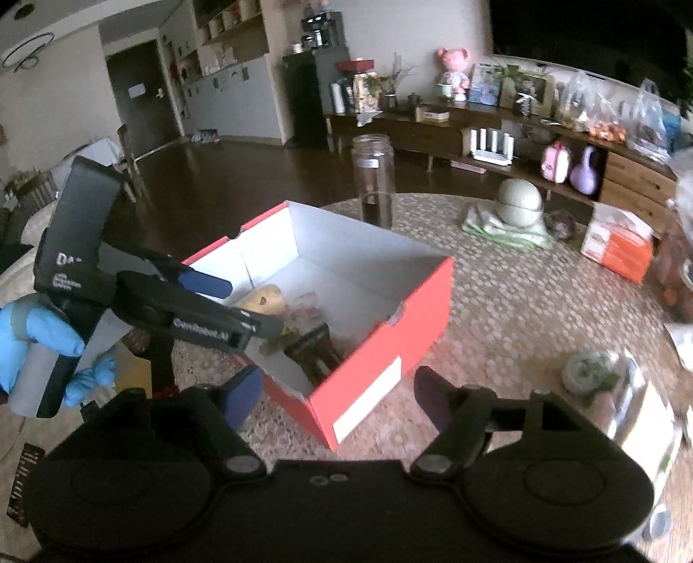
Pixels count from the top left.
Operator: Which one is deeper in the image, the surface at <113, 132> or the surface at <488, 398>?
A. the surface at <488, 398>
B. the surface at <113, 132>
Robot: B
Operator: Is the surface at <343, 345> nearer than 25 centimetres to the camera or not?
A. No
B. Yes
Robot: A
Operator: If I'm looking through this camera, how far away is the surface at <386, 88>?
A. 106.8 centimetres
B. 208.4 centimetres
C. 406.6 centimetres
D. 54.7 centimetres
Robot: B
Operator: So how far away from us is the surface at <191, 176> in this picture?
A. 415.9 centimetres
B. 287.5 centimetres
Robot: B
Operator: What's the distance from my viewpoint to the surface at <267, 215>?
A. 46.7 centimetres
B. 14.0 centimetres
C. 7.6 centimetres
D. 25.5 centimetres
Robot: A
